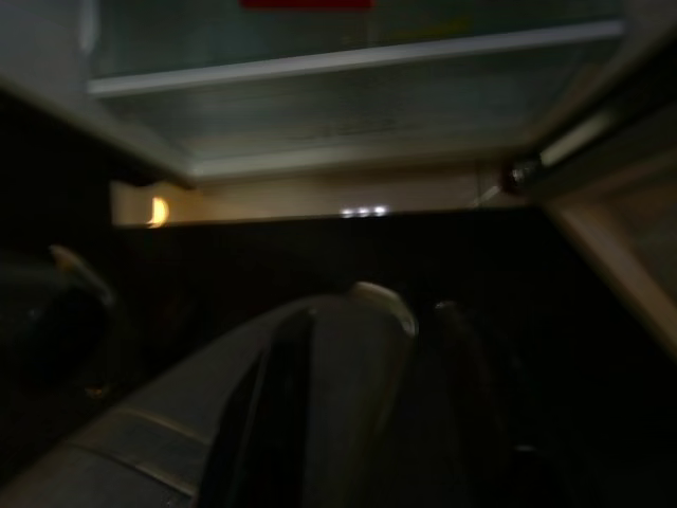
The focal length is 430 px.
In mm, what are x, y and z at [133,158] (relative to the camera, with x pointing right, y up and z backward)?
(-222, 99, -461)

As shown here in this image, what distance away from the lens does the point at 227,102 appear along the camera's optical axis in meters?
0.418

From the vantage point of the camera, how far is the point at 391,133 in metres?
0.520

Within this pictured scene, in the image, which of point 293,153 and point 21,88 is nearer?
point 21,88

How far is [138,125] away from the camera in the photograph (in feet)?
1.439

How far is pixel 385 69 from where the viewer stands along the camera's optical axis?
0.362m

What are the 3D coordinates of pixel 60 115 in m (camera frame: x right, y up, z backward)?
(-0.247, 0.119, -0.379)

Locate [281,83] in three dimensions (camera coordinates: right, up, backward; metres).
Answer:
(-0.051, 0.150, -0.384)

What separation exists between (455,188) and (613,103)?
25.5 cm

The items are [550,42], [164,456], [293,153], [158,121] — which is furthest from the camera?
[293,153]

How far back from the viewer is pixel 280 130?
19.89 inches

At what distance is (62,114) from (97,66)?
0.056 metres

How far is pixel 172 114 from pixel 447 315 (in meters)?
0.425

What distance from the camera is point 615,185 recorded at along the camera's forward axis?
39.4 centimetres

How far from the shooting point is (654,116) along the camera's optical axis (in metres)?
0.305

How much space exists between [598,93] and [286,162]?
0.352 m

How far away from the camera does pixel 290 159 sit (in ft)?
1.841

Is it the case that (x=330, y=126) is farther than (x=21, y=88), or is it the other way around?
(x=330, y=126)

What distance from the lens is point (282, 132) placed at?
511 mm

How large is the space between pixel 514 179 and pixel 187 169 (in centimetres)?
43.6

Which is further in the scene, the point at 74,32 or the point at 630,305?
the point at 630,305

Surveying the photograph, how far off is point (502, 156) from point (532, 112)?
9.2 centimetres

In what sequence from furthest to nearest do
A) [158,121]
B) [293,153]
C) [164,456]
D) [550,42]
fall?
[293,153], [158,121], [550,42], [164,456]
